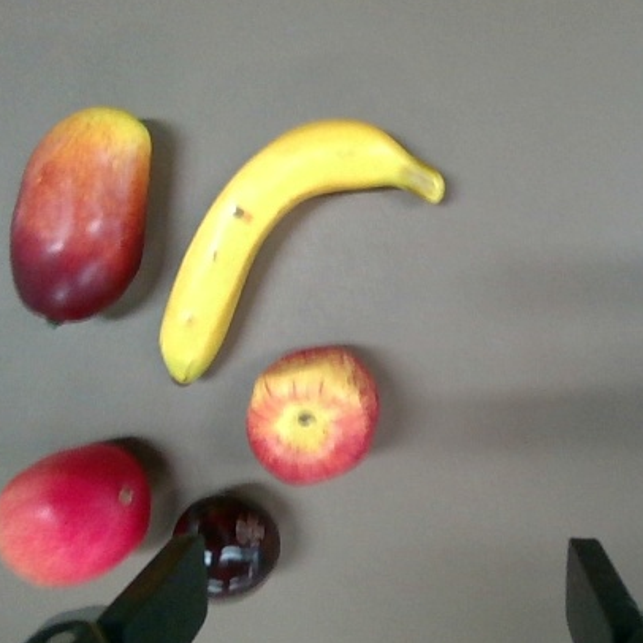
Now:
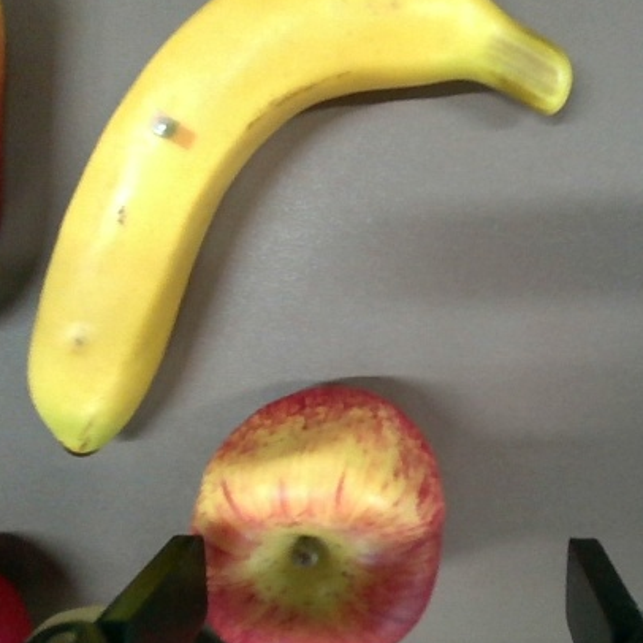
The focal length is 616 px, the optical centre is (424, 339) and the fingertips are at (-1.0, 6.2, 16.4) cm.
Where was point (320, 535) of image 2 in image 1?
[312, 410]
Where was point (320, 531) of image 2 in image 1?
[312, 407]
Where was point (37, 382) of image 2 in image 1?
[165, 342]
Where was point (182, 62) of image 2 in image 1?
[247, 180]
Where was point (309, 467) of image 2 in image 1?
[306, 375]
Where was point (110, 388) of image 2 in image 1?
[202, 345]
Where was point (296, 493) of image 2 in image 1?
[300, 388]
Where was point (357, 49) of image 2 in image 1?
[333, 173]
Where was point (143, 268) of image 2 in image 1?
[224, 282]
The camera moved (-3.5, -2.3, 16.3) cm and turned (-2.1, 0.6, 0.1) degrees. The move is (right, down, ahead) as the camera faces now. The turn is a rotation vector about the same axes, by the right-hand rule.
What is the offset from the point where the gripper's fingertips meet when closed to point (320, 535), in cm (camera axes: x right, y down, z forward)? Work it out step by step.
Match in image 1: (312, 410)
Lens distortion: small
Corrected for the turn = (312, 410) rotated by (2.1, -0.6, -0.1) degrees = (306, 388)
Disparity in y = 388 − 535 = -147 px
Pixels from centre = 388 − 339 = 49 px
Depth = (focal length × move down − pixels from centre × move ahead) ÷ disparity = (616 × (-2.3) − 49 × 16.3) ÷ (-147) = (-1416.8 − 798.7) ÷ (-147) = -2215.5 ÷ (-147) = 15.1 cm
Right of the camera = (x − centre x) × depth ÷ focal length = (320 − 424) × 15.1 ÷ 616 = -2.5 cm
Down from the camera = (y − centre y) × depth ÷ focal length = (535 − 339) × 15.1 ÷ 616 = 4.8 cm
Offset = (right, down, depth) − fingertips = (-2.5, 4.8, 15.1) − (-1.0, 6.2, 16.4) = (-1.5, -1.4, -1.3) cm
Between the fingers? maybe
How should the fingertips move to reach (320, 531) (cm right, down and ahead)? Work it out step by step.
Match in image 1: (312, 407)
Lens distortion: small
Corrected for the turn = (312, 407) rotated by (2.1, -0.6, -0.1) degrees = (306, 385)
Disparity in y = 385 − 531 = -146 px
Pixels from centre = 385 − 339 = 46 px
Depth = (focal length × move down − pixels from centre × move ahead) ÷ disparity = (616 × (-2.3) − 46 × 16.3) ÷ (-146) = (-1416.8 − 749.8) ÷ (-146) = -2166.6 ÷ (-146) = 14.8 cm
Right of the camera = (x − centre x) × depth ÷ focal length = (320 − 424) × 14.8 ÷ 616 = -2.5 cm
Down from the camera = (y − centre y) × depth ÷ focal length = (531 − 339) × 14.8 ÷ 616 = 4.6 cm
Offset = (right, down, depth) − fingertips = (-2.5, 4.6, 14.8) − (-1.0, 6.2, 16.4) = (-1.5, -1.6, -1.6) cm
Between the fingers? maybe
